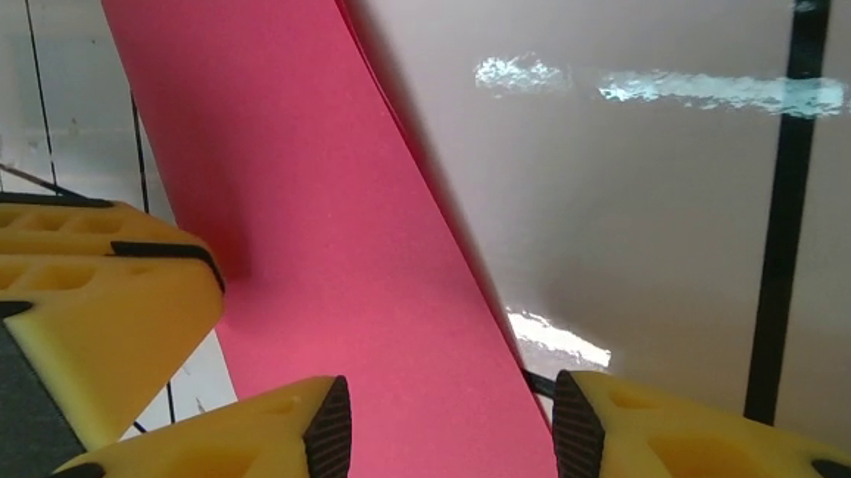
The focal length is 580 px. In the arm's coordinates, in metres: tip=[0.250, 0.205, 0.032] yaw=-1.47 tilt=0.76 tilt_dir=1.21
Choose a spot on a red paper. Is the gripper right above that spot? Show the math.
Red paper: at (284, 161)
Going straight down, the gripper lands at: (525, 359)
Error right in the picture ≈ -0.067 m
Error up in the picture ≈ 0.035 m
Picture right, in the arm's axes = (cos(yaw), sin(yaw)) = (cos(-1.47), sin(-1.47)) = (0.101, -0.995)
Picture up, in the arm's axes = (-sin(yaw), cos(yaw)) = (0.995, 0.101)
Move = error right * picture right + error up * picture up = -0.067 * (0.101, -0.995) + 0.035 * (0.995, 0.101) = (0.028, 0.070) m
Goal = tip + move = (0.250, 0.205) + (0.028, 0.070) = (0.278, 0.275) m
Length of the move = sqrt(0.028^2 + 0.070^2) = 0.075 m
Lined up (within 0.02 m)? 0.075 >= 0.02, so no
